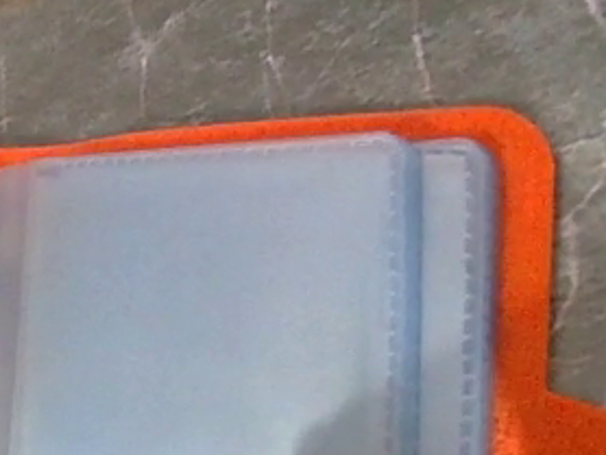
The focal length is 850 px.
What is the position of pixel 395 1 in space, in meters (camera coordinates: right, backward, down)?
(0.011, -0.105, -0.026)

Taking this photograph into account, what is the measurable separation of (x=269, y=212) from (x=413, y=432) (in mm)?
30

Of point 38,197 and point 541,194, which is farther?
point 38,197

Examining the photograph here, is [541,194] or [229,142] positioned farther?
[229,142]

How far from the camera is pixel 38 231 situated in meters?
0.113

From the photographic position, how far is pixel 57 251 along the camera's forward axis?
0.365 ft

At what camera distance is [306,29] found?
110mm

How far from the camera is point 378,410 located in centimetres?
8.9

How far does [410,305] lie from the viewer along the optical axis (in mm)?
90

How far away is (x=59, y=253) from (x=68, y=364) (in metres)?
0.015

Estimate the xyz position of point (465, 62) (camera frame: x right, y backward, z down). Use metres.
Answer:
(0.018, -0.099, -0.018)

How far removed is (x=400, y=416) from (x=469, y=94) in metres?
0.037

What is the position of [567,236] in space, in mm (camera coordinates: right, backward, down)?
(27, -90, 1)

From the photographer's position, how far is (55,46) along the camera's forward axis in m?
0.131

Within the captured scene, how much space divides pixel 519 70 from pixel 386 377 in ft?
0.119

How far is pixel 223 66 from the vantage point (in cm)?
11.5

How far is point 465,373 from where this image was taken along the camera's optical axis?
8.7 centimetres

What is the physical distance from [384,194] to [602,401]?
0.031 m

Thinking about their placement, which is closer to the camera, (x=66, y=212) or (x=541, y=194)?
(x=541, y=194)

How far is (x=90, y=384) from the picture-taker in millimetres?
105
